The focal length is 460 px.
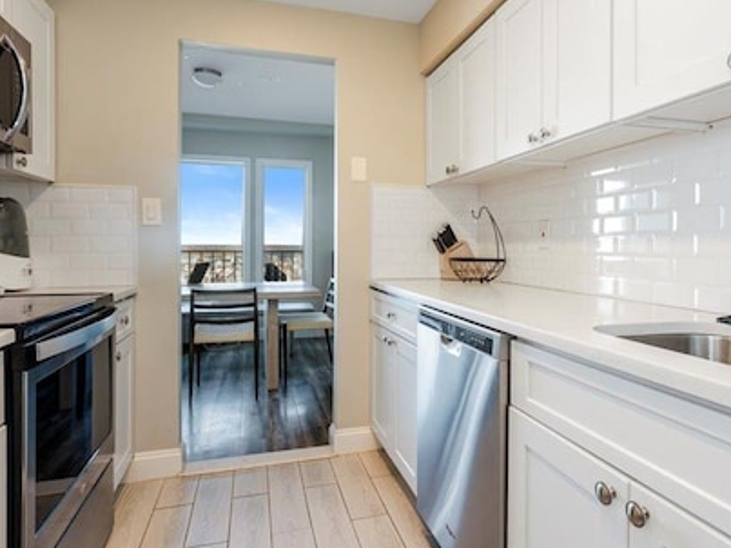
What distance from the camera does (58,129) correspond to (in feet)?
7.28

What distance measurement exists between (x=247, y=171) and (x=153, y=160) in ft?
11.5

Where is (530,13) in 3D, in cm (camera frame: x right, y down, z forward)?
(62, -98, 165)

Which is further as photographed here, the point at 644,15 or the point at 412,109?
the point at 412,109

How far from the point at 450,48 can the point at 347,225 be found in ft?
3.56

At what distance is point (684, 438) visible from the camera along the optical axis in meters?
0.73

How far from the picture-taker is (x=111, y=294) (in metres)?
1.86

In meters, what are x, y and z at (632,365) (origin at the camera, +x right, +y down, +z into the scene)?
(0.47, 0.16, 0.79)

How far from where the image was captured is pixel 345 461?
2.49 m

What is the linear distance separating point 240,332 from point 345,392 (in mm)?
1341

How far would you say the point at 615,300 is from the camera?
1635 millimetres

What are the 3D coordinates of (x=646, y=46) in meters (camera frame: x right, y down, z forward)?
(0.75, -0.61, 1.16)

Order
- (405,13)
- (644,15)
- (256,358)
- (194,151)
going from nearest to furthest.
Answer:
(644,15) → (405,13) → (256,358) → (194,151)

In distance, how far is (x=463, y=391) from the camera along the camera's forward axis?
1415 mm

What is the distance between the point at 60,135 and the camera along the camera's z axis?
87.5 inches

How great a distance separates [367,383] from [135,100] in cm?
190

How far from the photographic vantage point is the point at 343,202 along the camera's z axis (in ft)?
8.40

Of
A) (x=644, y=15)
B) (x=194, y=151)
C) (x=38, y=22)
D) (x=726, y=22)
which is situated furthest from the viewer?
(x=194, y=151)

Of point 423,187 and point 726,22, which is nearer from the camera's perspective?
point 726,22

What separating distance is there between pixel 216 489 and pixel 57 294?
112cm

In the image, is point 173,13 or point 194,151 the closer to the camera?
point 173,13

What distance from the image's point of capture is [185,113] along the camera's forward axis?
5.14 metres

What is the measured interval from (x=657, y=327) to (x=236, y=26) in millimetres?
2364
